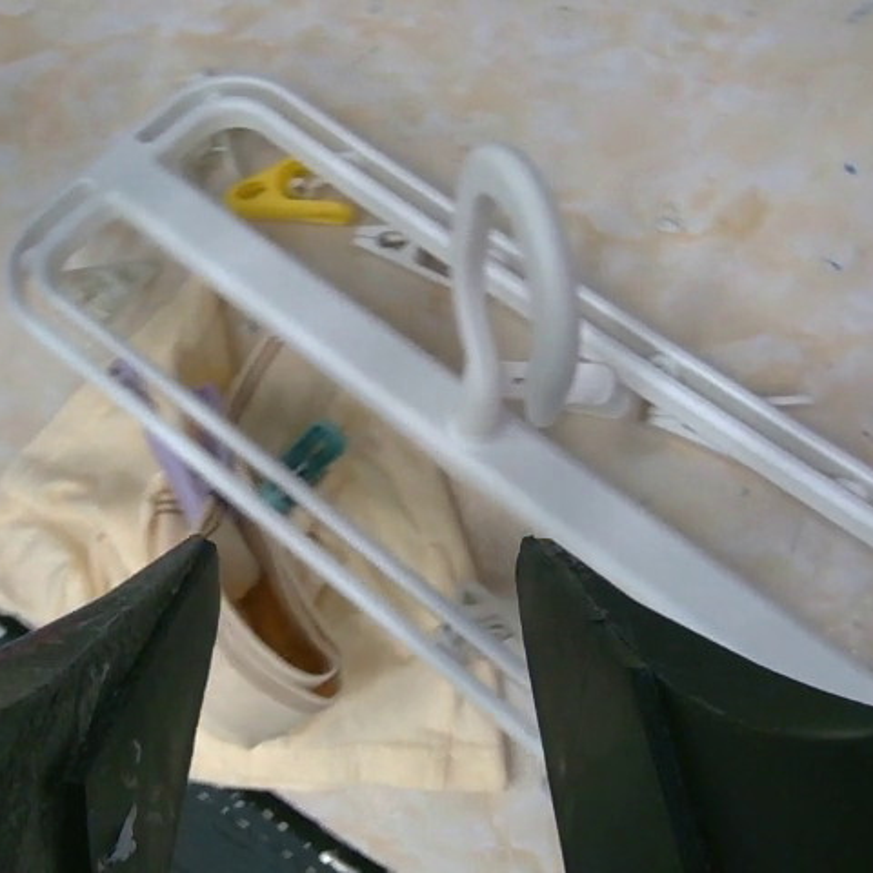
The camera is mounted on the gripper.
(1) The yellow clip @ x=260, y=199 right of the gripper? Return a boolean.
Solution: False
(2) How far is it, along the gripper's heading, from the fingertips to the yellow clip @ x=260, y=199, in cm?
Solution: Approx. 20.3 cm
